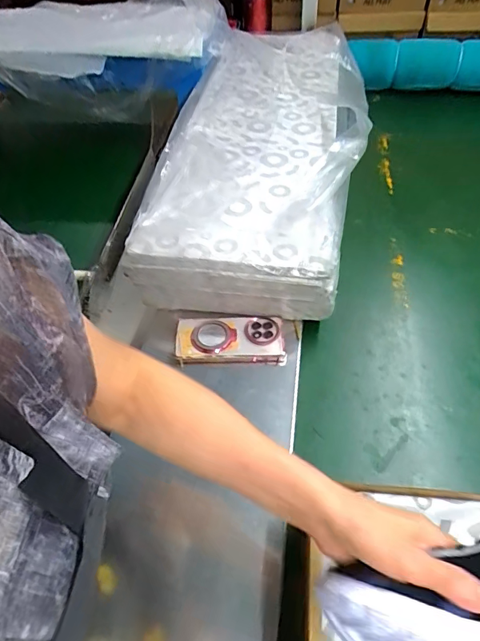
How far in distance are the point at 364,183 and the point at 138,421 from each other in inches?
28.77

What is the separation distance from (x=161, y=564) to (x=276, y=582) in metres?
0.163

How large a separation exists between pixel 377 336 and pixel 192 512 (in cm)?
38.2

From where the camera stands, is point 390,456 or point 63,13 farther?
point 63,13

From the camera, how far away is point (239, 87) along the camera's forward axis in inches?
37.24

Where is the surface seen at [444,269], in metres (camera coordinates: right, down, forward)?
(0.359, -0.089, 0.761)

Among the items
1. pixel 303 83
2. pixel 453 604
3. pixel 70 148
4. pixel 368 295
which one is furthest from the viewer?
pixel 70 148

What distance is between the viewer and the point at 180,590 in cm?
59.7

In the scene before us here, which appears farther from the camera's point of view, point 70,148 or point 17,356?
point 70,148

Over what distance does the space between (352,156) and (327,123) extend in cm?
22.5

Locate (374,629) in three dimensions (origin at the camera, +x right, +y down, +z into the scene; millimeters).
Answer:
(89, 205, 288)

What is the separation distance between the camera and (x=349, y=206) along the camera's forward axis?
839 millimetres

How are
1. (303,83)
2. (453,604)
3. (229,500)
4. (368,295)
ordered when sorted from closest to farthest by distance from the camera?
(453,604)
(229,500)
(368,295)
(303,83)

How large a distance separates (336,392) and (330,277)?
165mm

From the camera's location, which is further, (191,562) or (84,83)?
(84,83)

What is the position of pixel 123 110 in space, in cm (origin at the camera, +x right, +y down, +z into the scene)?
(-28.9, -52.1, 107.1)

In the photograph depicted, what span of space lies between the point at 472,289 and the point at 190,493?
1.836 ft

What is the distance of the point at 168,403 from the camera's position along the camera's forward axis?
36.5 centimetres

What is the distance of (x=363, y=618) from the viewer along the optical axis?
29.0 centimetres

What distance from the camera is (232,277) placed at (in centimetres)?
61.8

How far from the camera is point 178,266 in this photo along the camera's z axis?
620 millimetres

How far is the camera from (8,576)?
206 mm

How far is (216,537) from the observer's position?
0.620 metres
